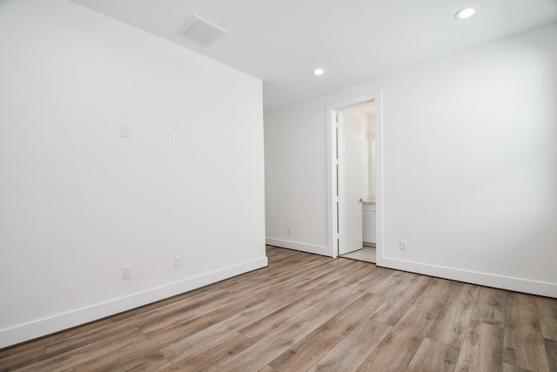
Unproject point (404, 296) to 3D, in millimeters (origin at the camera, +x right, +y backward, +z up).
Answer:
(1298, -2574, -1141)

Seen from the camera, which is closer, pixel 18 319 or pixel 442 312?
pixel 18 319

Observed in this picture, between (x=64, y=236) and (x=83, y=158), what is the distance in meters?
0.65

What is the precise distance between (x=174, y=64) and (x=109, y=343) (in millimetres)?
2629

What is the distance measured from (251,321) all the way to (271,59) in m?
2.86

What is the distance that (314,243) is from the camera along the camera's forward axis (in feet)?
14.5

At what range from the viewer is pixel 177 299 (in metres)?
2.58

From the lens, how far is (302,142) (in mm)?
4574

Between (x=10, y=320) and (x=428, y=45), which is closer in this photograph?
(x=10, y=320)

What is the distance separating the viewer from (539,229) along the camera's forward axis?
2518 mm

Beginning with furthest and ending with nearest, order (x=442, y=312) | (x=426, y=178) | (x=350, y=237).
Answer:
(x=350, y=237) → (x=426, y=178) → (x=442, y=312)

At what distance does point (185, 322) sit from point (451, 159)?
3350 millimetres

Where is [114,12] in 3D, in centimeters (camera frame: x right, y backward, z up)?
(-145, -221, 153)

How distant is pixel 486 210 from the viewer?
9.15 feet

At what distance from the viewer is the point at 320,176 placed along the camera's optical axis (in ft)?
14.2

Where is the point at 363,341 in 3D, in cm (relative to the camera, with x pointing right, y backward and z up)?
(62, -182, -113)

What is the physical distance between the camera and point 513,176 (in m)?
2.64

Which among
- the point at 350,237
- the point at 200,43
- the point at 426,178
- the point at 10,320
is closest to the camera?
the point at 10,320

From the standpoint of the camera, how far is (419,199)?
327 cm

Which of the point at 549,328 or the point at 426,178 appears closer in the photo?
the point at 549,328

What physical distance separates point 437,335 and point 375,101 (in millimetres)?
2935

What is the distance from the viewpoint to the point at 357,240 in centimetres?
460

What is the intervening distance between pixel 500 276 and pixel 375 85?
2.79 metres
